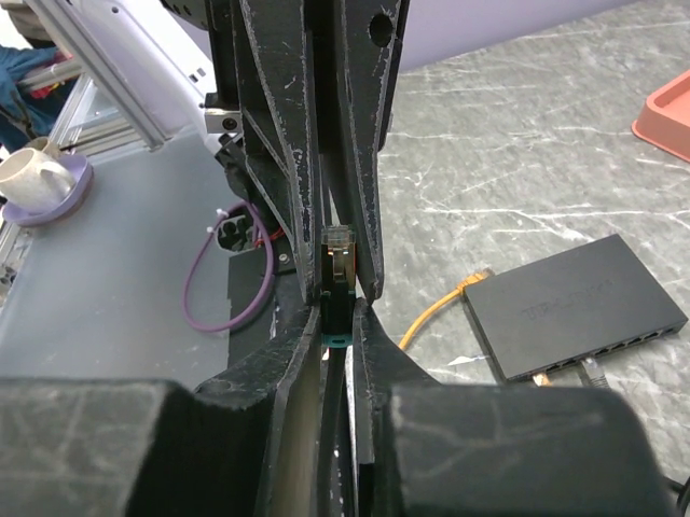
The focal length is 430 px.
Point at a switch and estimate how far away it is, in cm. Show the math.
Position in the image: (577, 305)
Edge pixels: (556, 254), (590, 356)
Size in pixels = sqrt((590 - 556)**2 + (356 - 254)**2) = 108 px
True size ~ 10.2 cm
Distance = focal length * true size / size in pixels = 430 * 10.2 / 108 = 40.6 cm
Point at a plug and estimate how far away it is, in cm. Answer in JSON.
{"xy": [340, 256], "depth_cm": 13.1}
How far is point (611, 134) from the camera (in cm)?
51.0
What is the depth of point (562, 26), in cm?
65.8
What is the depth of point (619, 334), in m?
0.355
